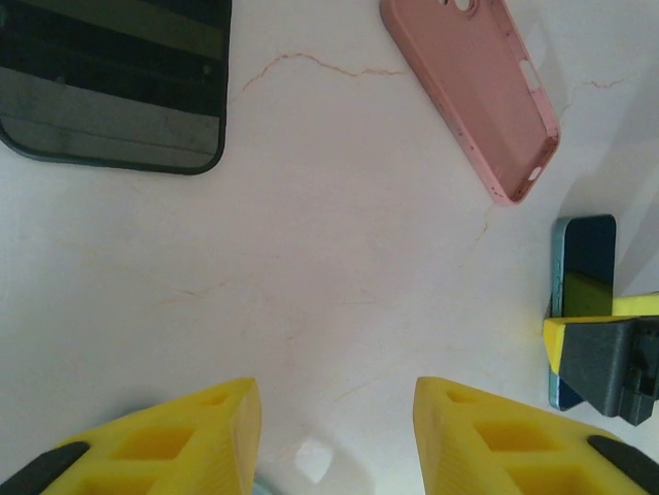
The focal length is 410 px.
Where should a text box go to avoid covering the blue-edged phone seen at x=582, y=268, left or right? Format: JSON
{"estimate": "left"}
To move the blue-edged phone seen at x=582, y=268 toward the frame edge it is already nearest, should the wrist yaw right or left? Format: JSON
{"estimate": "left"}
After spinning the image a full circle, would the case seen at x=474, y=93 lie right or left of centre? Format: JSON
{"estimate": "right"}
